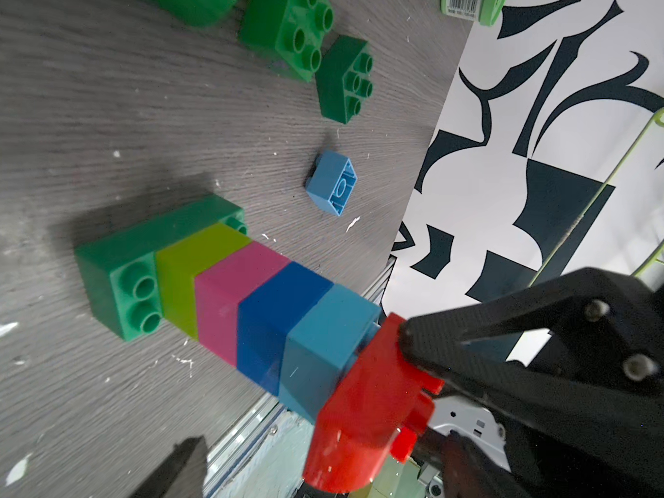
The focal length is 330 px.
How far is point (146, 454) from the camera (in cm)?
19.5
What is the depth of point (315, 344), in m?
0.097
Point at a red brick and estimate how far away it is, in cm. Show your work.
Pixel: (366, 411)
Edge pixels: (324, 491), (411, 364)
Size in pixels = sqrt((411 - 324)^2 + (491 - 364)^2) = 154 px
Real size: about 4.2 cm
Distance from the camera = focal length * real size / size in pixels = 330 * 4.2 / 154 = 9.0 cm
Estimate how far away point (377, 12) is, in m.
0.224
